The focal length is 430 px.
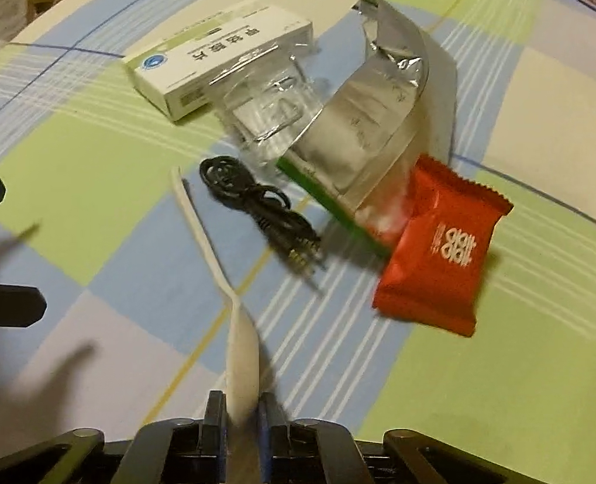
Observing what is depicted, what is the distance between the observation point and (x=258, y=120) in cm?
23.8

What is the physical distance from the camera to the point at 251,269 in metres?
0.196

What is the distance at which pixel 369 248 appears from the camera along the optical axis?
19.9cm

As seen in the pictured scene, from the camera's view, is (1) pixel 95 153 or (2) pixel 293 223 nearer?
(2) pixel 293 223

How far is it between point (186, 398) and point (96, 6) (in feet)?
1.364

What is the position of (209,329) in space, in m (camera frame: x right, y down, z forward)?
(-0.037, 0.037, 0.180)

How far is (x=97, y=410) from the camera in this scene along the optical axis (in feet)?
0.524

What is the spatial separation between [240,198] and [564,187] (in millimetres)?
185

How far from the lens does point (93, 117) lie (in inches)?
10.59

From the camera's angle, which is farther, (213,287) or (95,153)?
(95,153)

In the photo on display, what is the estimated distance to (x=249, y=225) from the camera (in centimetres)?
21.0

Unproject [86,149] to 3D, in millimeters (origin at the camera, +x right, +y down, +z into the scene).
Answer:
(-130, -62, 251)

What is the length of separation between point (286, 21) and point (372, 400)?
24.3cm

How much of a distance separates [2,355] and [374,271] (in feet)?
0.600

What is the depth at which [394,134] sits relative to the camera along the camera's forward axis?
181 mm

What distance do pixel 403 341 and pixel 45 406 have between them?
15.8 cm

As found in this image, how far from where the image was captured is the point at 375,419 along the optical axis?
158mm

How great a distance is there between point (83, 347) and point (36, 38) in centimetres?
36.2

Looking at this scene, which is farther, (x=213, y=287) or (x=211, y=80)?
(x=211, y=80)

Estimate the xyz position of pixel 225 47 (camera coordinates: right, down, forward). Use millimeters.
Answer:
(-42, -126, 261)

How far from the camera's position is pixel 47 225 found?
0.217 meters
